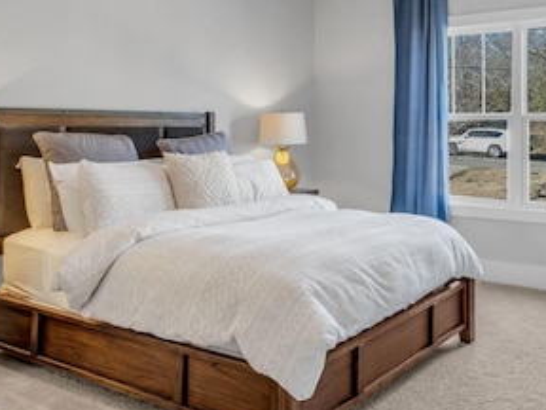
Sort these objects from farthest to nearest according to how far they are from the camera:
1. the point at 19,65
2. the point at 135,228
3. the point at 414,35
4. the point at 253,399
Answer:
the point at 414,35, the point at 19,65, the point at 135,228, the point at 253,399

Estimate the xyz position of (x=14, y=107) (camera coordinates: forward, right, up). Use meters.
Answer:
(3.77, -1.45, 0.58)

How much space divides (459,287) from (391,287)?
0.88m

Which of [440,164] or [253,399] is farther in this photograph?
[440,164]

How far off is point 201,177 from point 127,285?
1.00m

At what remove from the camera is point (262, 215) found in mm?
3584

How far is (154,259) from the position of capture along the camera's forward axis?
2859 millimetres

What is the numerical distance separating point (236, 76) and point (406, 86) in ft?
4.63

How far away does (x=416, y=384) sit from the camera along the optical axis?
3105mm

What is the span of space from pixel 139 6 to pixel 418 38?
2193 mm

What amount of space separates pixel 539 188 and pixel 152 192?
9.70 feet

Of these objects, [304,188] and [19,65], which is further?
[304,188]

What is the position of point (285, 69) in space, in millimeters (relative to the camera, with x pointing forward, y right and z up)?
(5473, 118, 1212)

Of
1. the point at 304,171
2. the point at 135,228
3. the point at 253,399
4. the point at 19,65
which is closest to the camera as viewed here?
the point at 253,399

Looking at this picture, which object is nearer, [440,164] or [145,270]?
[145,270]

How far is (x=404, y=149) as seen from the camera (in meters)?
5.10

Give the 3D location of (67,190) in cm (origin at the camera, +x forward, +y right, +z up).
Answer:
(352, -107, 9)

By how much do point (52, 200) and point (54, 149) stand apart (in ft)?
0.96

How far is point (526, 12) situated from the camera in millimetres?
4420

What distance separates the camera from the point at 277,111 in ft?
17.9

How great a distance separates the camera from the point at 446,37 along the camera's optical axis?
192 inches

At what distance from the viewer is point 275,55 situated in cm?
536

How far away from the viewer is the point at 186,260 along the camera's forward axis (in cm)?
275
